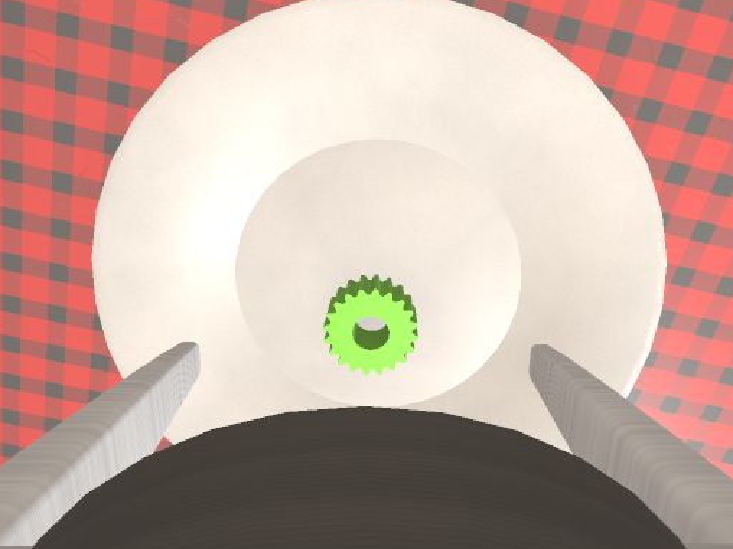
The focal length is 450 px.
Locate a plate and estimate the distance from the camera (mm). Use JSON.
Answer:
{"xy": [385, 188], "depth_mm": 152}

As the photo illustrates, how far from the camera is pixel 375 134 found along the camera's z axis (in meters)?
0.14

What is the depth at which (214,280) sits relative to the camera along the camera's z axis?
0.16 metres

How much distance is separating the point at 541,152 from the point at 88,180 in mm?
156

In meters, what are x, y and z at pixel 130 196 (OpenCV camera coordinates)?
(-0.073, -0.025, 0.139)

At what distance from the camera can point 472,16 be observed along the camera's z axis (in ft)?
0.38

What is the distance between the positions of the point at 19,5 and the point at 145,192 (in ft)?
0.24

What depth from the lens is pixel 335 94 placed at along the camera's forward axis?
0.444 ft

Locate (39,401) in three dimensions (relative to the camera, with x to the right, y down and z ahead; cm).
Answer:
(-13.4, 5.1, 19.2)

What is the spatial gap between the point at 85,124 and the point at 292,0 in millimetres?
82

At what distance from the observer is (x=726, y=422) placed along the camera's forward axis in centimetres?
18.4

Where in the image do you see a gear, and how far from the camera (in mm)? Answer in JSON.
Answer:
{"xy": [367, 342], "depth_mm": 162}

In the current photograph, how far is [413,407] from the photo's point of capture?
18.1 centimetres

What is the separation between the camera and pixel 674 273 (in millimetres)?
162

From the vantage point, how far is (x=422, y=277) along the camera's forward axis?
16.3 cm
